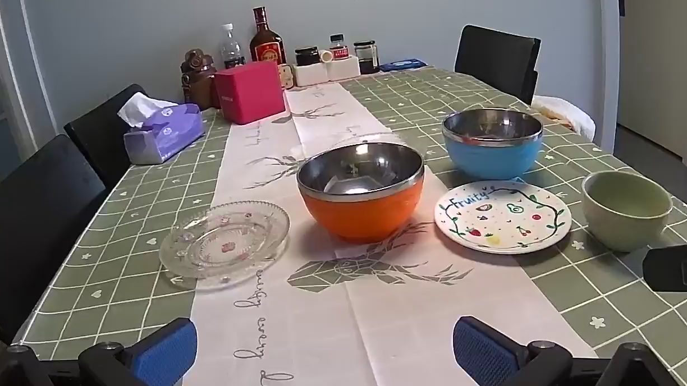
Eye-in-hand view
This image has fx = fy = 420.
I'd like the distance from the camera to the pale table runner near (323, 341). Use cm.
approx. 31.9 cm
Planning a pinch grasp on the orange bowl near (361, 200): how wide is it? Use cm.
approx. 11.4 cm
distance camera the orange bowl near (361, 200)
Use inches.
approx. 14.7 in
